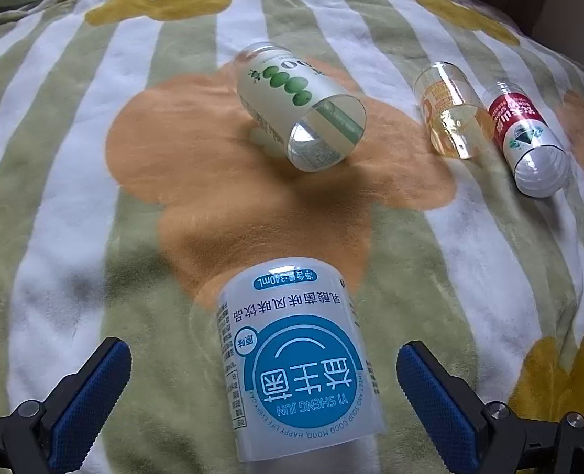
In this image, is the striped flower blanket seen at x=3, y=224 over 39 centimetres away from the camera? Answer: no
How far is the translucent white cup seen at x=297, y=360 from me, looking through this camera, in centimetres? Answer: 10.2
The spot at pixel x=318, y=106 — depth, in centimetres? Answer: 18.3
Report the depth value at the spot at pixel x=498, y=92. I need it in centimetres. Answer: 26.3
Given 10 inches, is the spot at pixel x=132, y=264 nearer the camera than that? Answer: yes
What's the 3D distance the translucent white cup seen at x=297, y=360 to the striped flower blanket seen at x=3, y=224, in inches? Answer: 9.2
